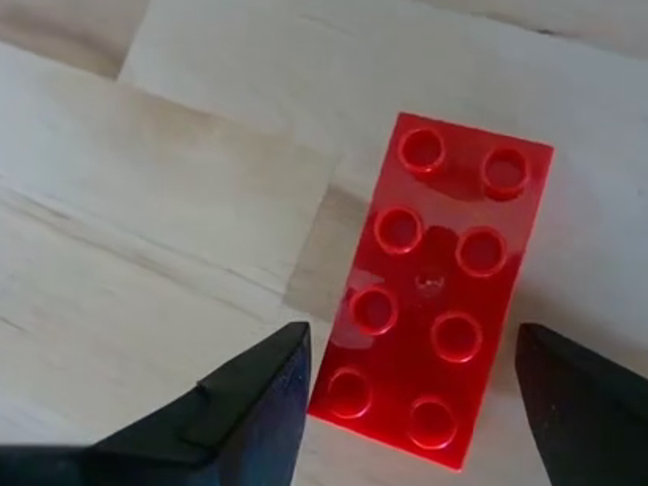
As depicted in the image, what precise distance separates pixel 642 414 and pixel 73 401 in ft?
0.43

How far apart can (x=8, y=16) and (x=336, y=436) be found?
0.16 m

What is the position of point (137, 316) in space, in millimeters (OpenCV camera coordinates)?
(-47, 19, 136)

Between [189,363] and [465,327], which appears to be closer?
[465,327]

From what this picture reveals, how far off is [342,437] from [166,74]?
10.6 centimetres

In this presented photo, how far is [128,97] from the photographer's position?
14.8cm

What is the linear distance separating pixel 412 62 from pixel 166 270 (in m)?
0.08

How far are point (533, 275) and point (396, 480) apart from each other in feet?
0.18

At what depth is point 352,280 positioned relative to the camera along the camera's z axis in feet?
0.32

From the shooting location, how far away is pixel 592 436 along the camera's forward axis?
0.243ft

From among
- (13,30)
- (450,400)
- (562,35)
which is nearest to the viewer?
(450,400)

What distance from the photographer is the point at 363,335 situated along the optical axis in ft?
0.31

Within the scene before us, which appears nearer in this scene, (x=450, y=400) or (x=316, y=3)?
(x=450, y=400)

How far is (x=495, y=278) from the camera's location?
8.9cm

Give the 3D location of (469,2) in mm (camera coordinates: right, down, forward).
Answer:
(35, -58, 122)

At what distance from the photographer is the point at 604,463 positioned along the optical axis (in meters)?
0.07

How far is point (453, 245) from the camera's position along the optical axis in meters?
0.09

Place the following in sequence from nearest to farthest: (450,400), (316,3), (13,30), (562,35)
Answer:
(450,400)
(562,35)
(316,3)
(13,30)

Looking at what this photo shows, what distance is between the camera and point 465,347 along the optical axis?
88 millimetres

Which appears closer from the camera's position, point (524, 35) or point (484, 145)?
point (484, 145)

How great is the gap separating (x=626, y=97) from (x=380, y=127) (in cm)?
5.6

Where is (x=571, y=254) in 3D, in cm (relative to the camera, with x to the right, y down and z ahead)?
(5.4, 0.3, 10.6)

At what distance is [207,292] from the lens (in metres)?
0.13
